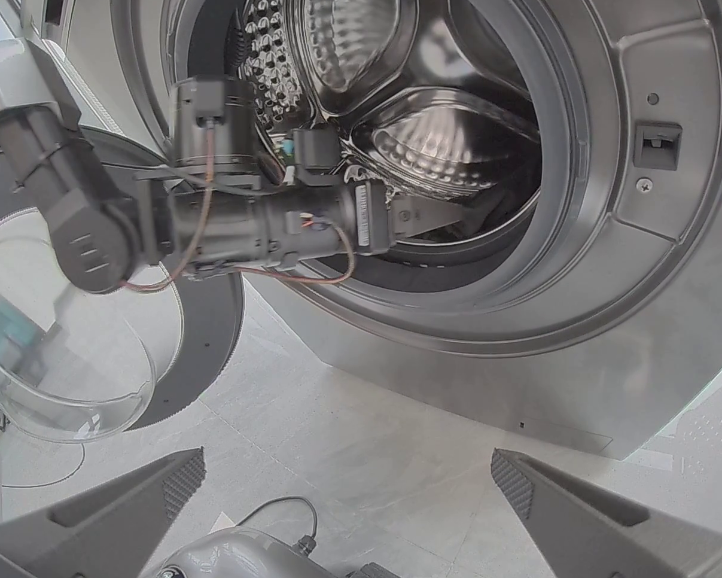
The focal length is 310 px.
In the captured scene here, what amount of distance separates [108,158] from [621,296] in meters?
0.446

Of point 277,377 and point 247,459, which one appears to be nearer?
point 247,459

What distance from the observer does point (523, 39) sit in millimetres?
100

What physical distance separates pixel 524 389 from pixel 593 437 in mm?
141

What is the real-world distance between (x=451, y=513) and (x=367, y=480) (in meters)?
0.155

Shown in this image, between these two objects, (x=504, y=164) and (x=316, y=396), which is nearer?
(x=504, y=164)

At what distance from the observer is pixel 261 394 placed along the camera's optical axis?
0.708 m

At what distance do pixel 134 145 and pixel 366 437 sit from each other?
0.571 m

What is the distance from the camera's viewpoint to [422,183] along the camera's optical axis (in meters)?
0.542

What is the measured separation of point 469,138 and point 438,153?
0.066m

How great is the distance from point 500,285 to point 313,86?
1.545 ft

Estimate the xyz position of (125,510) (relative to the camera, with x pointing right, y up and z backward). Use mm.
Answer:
(-55, -53, -51)

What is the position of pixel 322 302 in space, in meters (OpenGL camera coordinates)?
(-0.051, -0.018, -0.410)

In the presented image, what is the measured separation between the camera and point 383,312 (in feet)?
1.179

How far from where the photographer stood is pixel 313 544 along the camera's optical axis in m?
0.422

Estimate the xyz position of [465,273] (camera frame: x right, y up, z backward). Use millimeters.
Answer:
(93, 14, -270)

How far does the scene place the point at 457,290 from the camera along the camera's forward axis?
0.259m

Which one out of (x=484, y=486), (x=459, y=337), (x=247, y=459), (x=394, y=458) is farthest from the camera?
(x=247, y=459)

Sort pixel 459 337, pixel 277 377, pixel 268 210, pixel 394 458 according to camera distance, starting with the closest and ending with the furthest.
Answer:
1. pixel 268 210
2. pixel 459 337
3. pixel 394 458
4. pixel 277 377

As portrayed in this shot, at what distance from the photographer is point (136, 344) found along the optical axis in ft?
0.898

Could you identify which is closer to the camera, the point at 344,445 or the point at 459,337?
the point at 459,337

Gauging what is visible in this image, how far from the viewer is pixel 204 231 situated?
0.558 feet

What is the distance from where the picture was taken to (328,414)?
604mm
